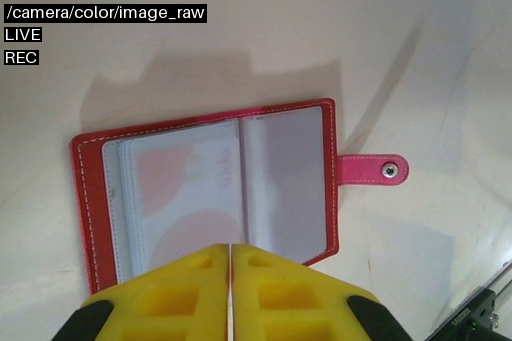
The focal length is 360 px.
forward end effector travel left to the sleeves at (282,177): 0.10 m
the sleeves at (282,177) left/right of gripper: Right
